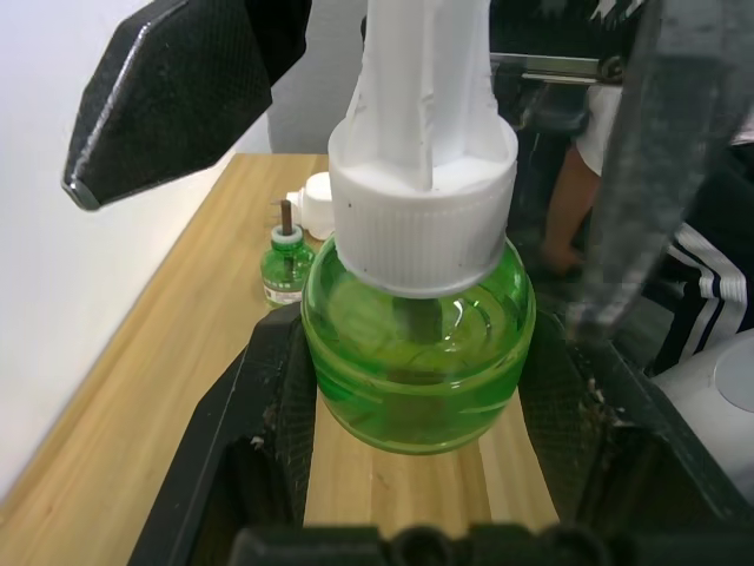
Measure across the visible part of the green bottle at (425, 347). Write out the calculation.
Physical size ≈ 3.6 cm
Edge pixels: (309, 344), (527, 350)
Apparent size = sqrt((527 - 309)^2 + (350 - 344)^2) = 218 px
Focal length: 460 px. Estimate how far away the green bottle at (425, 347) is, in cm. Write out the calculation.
Depth = focal length * physical size / apparent size = 460 * 3.6 / 218 = 7.6 cm
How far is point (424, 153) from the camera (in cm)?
5.4
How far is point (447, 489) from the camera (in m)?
0.263
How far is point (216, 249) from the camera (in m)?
0.446
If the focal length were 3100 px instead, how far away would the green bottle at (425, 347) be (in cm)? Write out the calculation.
Depth = focal length * physical size / apparent size = 3100 * 3.6 / 218 = 51.2 cm
